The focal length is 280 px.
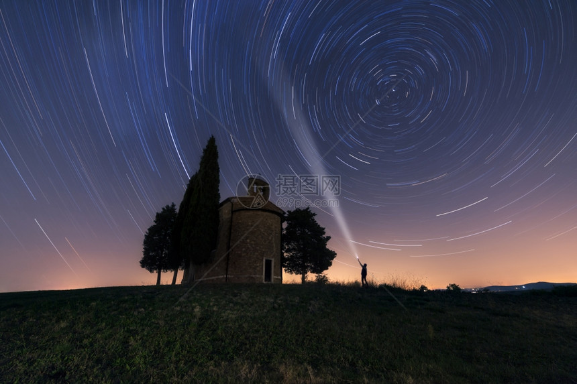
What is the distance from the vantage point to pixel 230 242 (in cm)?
2358

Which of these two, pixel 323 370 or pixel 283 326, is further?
pixel 283 326

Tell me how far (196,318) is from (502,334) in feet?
37.3

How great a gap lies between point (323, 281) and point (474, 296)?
1227cm

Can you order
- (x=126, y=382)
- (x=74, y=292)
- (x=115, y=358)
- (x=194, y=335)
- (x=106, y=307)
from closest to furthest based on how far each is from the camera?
(x=126, y=382) < (x=115, y=358) < (x=194, y=335) < (x=106, y=307) < (x=74, y=292)

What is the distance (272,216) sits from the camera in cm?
2517

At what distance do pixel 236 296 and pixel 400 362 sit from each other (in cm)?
989

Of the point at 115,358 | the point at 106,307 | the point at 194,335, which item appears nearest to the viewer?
the point at 115,358

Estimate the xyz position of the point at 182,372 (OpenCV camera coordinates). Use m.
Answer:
(-2.61, 4.43, 6.88)

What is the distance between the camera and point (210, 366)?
7.16m

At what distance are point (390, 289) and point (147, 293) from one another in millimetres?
15427

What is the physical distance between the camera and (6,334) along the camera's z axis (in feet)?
29.0

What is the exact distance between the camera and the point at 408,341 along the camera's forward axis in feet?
30.6

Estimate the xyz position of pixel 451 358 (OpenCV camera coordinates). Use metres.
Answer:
(4.63, 4.74, 7.98)

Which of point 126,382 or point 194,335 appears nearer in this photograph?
point 126,382

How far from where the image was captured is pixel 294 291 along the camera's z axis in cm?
1700

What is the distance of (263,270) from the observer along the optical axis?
911 inches

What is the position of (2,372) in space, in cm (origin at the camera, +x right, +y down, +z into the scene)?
(-684, 433, 670)

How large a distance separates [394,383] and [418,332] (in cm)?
462

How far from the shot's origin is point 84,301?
507 inches

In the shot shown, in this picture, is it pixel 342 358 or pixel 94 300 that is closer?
pixel 342 358

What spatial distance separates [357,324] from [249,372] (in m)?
5.70

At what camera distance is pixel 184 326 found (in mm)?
10133
